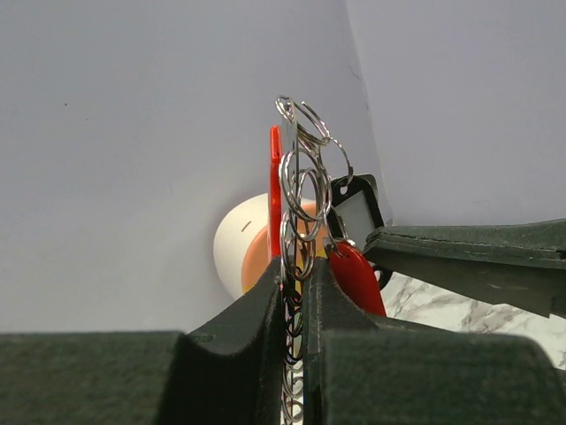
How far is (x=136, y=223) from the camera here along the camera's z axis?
25.89 inches

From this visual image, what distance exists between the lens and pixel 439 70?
2.485ft

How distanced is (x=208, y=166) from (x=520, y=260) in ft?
2.167

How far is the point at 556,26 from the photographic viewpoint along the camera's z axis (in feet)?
1.874

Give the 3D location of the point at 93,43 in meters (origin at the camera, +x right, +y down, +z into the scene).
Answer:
(-0.270, -0.242, 0.577)

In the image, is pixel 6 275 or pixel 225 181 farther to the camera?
pixel 225 181

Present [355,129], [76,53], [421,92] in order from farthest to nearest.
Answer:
[355,129], [421,92], [76,53]

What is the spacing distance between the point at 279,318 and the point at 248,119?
69.0cm

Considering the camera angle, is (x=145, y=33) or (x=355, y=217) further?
(x=145, y=33)

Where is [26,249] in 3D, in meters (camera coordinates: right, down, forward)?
(-0.364, 0.053, 0.577)

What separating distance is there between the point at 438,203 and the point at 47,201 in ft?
2.582

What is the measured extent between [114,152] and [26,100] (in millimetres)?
125

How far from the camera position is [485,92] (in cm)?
70.5

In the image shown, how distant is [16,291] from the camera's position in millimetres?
580

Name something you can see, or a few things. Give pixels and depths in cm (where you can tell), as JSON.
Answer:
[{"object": "red key", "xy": [355, 276], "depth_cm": 12.1}, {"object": "keyring", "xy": [303, 176]}]

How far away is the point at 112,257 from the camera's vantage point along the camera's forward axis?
64.5cm

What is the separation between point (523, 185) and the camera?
2.360 ft

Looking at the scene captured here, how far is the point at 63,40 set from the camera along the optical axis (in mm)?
556
